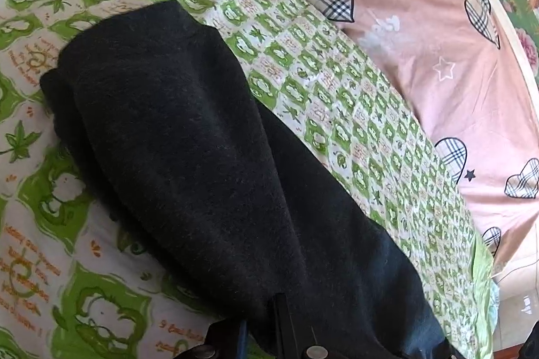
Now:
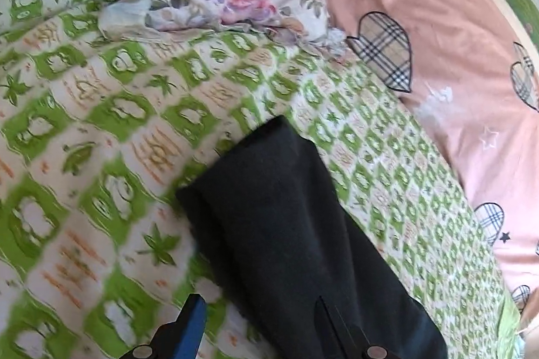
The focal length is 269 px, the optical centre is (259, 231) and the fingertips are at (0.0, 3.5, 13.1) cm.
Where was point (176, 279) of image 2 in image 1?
[27, 171]
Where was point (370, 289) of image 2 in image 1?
[307, 199]
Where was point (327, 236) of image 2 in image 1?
[229, 117]
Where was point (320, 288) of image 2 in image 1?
[223, 176]
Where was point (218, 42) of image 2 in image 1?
out of view
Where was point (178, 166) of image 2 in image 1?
[55, 65]
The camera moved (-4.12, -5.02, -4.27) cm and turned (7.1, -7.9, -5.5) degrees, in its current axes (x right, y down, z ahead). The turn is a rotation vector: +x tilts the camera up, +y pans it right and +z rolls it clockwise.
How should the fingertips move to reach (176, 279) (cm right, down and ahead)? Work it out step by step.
In image 1: (27, 171)
Lens distortion: too large to triangulate
Estimated depth ≈ 14.6 cm
Right of the camera ≈ -4.7 cm
Down from the camera ≈ 2.7 cm
From the fingertips = (right, down, depth) - fingertips = (-4.7, 2.7, 14.6) - (0.0, 3.5, 13.1) = (-4.7, -0.8, 1.5) cm
Between the fingers? no
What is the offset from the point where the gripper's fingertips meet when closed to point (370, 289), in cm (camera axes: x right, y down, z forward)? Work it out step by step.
In image 1: (307, 199)
Lens distortion: too large to triangulate
Estimated depth ≈ 21.9 cm
Right of the camera ≈ 9.8 cm
Down from the camera ≈ 5.1 cm
From the fingertips = (right, down, depth) - fingertips = (9.8, 5.1, 21.9) - (0.0, 3.5, 13.1) = (9.8, 1.6, 8.8) cm
Between the fingers? no
